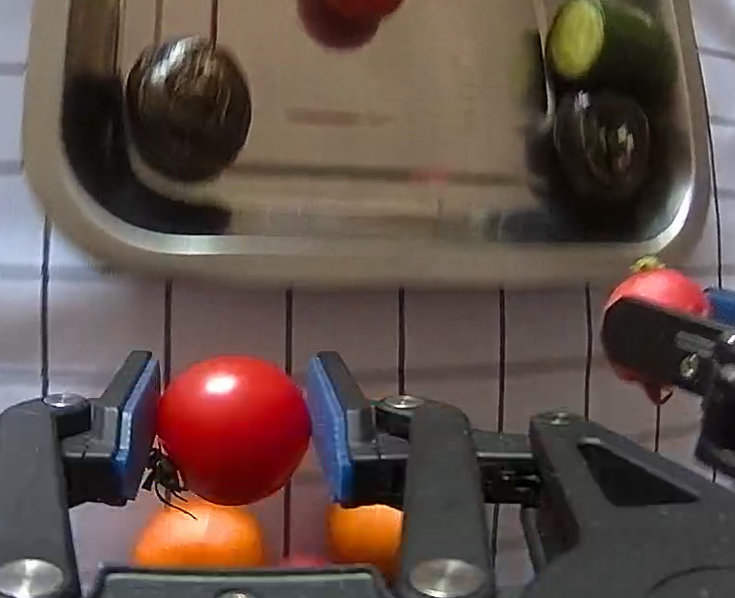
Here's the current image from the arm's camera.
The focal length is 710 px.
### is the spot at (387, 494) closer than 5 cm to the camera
no

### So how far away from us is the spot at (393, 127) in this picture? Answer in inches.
roughly 10.1 in

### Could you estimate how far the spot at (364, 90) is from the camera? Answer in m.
roughly 0.253 m

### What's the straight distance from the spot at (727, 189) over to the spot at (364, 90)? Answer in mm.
roughly 190 mm

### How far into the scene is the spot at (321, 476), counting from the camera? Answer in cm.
roughly 24.7 cm

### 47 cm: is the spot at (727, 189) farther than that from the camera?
no

